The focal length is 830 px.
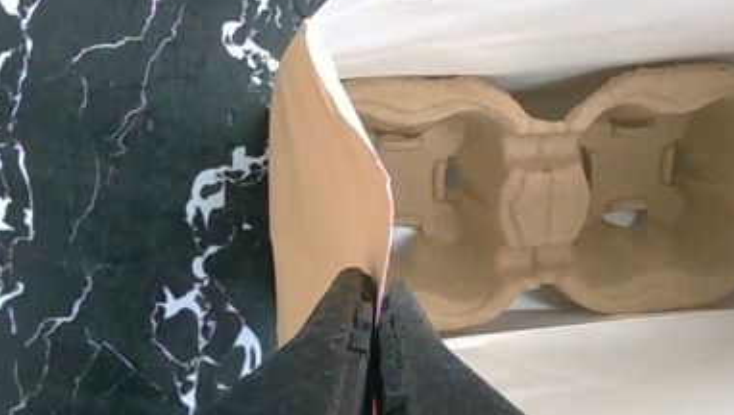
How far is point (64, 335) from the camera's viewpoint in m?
0.38

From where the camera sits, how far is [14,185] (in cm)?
37.4

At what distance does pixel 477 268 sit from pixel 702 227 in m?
0.09

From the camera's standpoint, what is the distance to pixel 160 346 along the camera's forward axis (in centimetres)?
38.4

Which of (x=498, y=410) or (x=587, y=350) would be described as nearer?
(x=498, y=410)

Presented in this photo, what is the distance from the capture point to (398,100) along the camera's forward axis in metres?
0.25

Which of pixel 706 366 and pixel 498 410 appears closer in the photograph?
pixel 498 410

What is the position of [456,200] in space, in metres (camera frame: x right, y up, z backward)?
(0.032, 0.003, -0.296)

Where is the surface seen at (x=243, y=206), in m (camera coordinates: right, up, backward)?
(-0.056, 0.001, -0.383)

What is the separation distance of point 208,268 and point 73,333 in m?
0.07

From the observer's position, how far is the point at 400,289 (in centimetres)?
13.6

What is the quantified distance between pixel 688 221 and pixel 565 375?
8.5cm

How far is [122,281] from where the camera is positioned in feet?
1.25

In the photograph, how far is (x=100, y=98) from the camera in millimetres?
375

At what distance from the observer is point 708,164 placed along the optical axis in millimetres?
299

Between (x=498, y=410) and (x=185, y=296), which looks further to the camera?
(x=185, y=296)

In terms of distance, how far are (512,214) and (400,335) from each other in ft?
0.57
